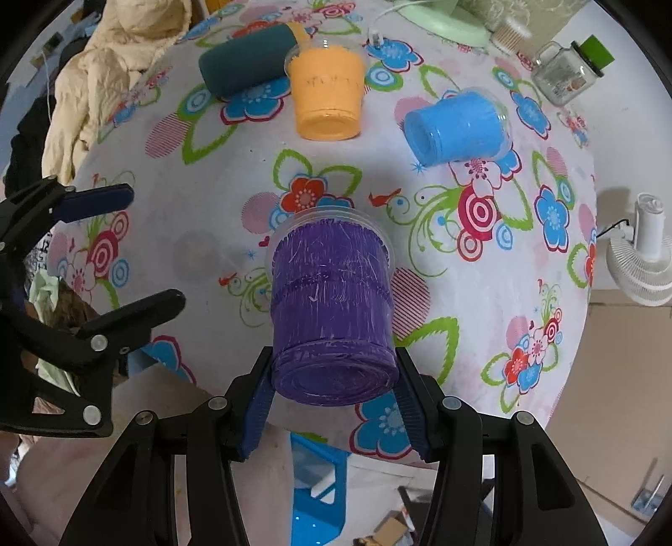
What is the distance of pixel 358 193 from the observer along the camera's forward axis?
0.209 m

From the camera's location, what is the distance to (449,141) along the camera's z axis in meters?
0.169

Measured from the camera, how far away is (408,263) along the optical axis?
0.691ft

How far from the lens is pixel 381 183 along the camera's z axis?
0.692 feet

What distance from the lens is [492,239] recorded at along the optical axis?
217 millimetres

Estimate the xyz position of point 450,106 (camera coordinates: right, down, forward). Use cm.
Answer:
(9.7, -14.9, 16.0)

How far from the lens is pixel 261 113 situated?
206mm

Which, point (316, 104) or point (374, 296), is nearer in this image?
point (374, 296)

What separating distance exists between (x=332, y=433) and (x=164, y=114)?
0.378 m

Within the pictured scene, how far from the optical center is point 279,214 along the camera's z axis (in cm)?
20.5

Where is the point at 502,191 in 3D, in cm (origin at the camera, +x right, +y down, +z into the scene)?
(17.9, -10.2, 22.0)

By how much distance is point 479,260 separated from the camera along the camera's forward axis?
0.215m

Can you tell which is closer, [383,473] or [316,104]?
[316,104]

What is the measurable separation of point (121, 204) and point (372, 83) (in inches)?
10.34

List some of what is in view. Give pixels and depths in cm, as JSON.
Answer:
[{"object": "purple cup", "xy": [332, 311], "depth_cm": 9.5}, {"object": "flowered tablecloth", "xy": [219, 210], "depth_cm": 20.1}]

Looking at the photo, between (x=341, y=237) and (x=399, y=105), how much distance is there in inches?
7.97

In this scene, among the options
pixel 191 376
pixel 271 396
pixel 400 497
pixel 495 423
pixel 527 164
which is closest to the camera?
pixel 495 423

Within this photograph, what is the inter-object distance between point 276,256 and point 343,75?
15.4cm
